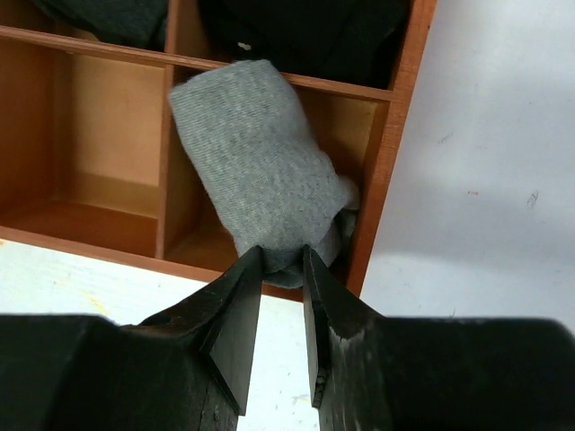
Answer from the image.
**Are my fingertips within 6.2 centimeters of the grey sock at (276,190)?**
Yes.

